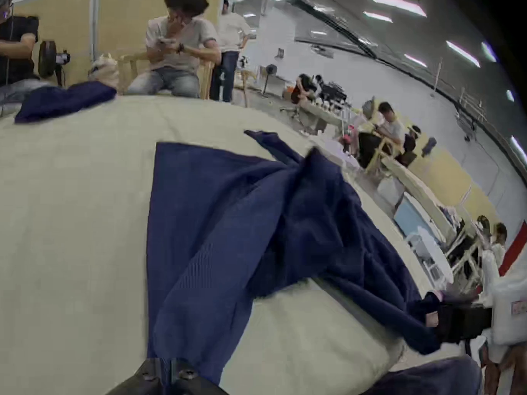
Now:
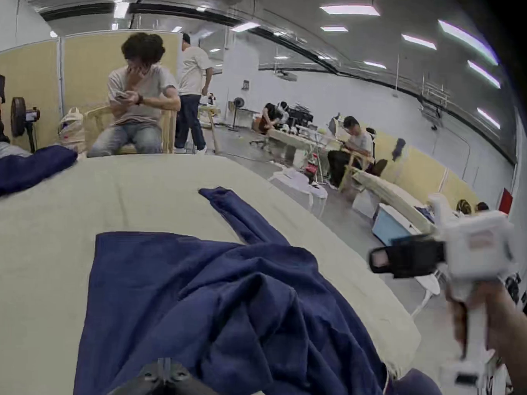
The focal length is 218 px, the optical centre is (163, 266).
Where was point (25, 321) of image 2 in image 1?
[79, 208]
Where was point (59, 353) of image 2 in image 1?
[122, 235]
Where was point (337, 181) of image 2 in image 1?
[365, 162]
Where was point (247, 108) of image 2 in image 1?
[280, 76]
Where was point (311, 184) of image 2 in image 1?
[345, 152]
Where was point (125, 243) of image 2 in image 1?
[184, 152]
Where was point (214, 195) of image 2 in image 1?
[260, 135]
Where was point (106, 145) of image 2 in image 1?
[143, 87]
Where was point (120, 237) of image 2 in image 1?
[178, 148]
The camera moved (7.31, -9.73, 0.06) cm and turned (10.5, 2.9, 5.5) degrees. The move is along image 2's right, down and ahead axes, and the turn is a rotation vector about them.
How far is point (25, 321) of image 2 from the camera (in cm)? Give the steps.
In image 1: (79, 208)
Lens distortion: too large to triangulate
Depth ≈ 27.6 cm
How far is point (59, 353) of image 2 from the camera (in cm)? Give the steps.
In image 1: (122, 235)
Lens distortion: too large to triangulate
Depth ≈ 24.7 cm
